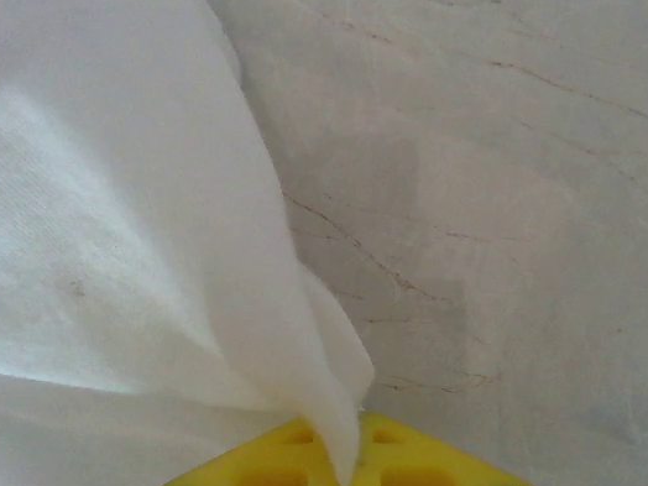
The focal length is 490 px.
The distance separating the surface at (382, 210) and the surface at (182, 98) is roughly 1.7 in.
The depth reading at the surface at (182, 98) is 3.7 in.
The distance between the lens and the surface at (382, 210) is 3.9 in.
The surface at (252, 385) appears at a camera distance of 3.8 in.
